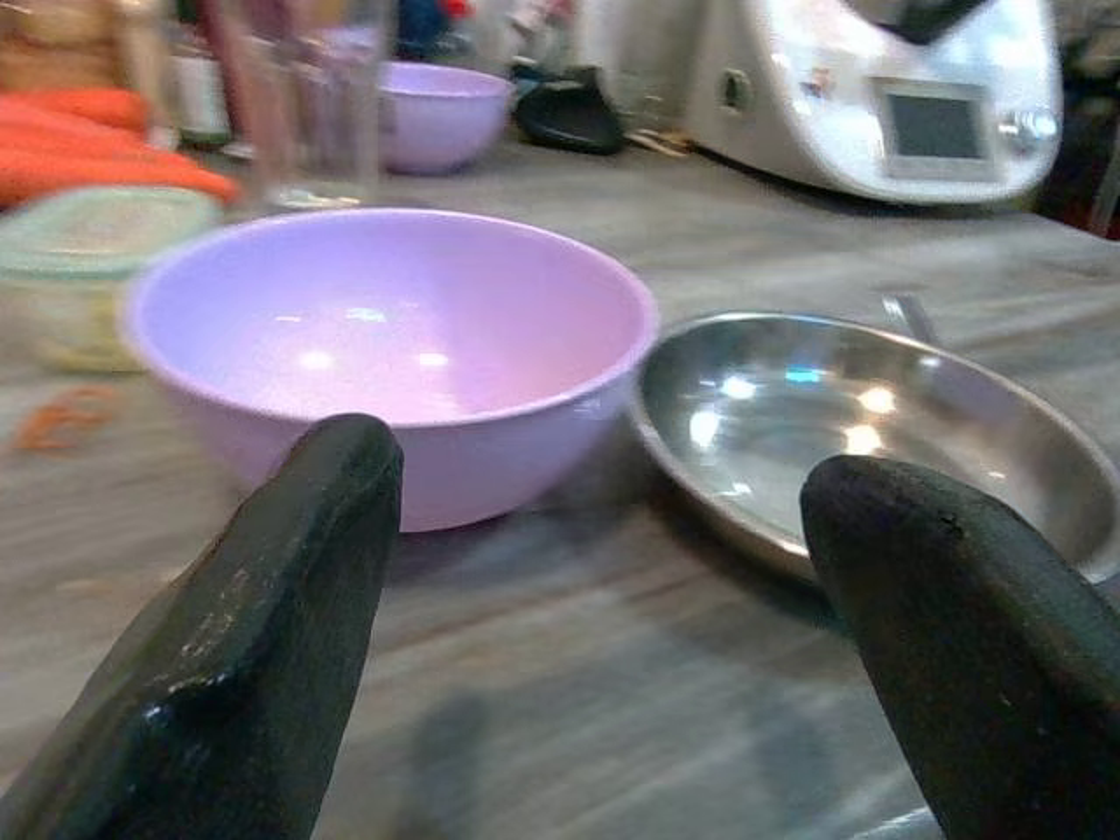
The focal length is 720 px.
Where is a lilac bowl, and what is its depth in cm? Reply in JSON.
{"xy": [387, 342], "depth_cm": 24.5}
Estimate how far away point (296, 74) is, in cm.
32.3
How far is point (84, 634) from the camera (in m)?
0.166
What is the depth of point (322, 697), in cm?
7.2
